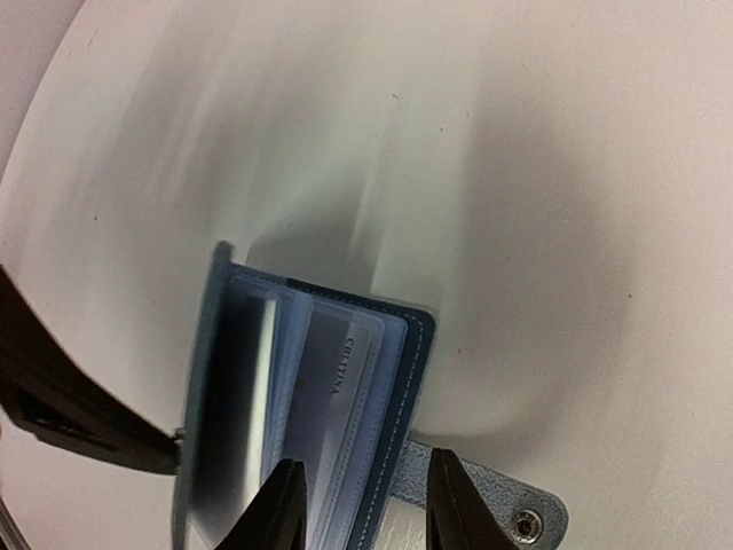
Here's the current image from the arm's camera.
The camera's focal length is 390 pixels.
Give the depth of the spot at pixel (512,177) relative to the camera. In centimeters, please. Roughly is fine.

12 centimeters

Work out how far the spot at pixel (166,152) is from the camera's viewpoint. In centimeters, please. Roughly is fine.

19 centimeters

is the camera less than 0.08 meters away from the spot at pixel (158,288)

No

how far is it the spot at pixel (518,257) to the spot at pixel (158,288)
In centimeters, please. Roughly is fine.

16 centimeters

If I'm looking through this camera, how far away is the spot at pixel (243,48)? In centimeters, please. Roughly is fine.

18 centimeters

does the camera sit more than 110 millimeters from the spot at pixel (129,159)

Yes

